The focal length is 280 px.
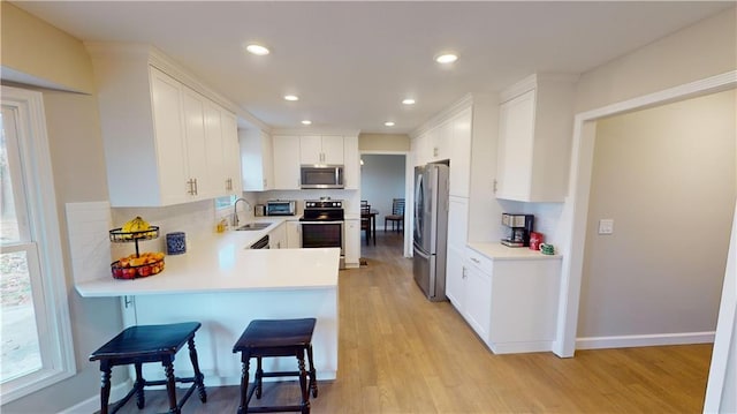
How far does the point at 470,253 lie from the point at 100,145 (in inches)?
120

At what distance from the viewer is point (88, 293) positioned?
5.44 feet

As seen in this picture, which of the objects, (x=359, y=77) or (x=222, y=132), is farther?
(x=222, y=132)

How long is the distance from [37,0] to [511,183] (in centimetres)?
318

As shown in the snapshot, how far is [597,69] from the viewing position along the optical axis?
206cm

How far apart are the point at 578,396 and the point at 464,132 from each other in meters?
2.37

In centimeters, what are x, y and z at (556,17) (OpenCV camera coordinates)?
(93, -94, 139)

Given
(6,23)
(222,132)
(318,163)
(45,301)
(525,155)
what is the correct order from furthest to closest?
(318,163)
(222,132)
(525,155)
(45,301)
(6,23)

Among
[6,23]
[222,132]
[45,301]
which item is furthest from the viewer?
[222,132]

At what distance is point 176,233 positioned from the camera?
2471 mm

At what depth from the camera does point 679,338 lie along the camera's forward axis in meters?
2.56

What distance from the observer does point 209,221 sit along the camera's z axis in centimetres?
331

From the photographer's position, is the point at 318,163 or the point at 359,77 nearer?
the point at 359,77

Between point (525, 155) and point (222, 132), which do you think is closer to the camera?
point (525, 155)

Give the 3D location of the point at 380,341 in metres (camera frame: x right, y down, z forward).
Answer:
(0.11, 1.27, 2.65)

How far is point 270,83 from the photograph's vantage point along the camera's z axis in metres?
2.38

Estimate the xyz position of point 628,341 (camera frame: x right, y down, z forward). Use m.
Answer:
(2.36, 1.22, 2.55)

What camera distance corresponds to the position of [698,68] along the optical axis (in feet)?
4.82

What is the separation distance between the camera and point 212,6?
1.29 m

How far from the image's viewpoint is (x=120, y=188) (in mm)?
1845

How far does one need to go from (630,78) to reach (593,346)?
87.6 inches

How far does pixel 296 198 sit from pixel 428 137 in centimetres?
254

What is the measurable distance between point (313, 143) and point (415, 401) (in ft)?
12.6
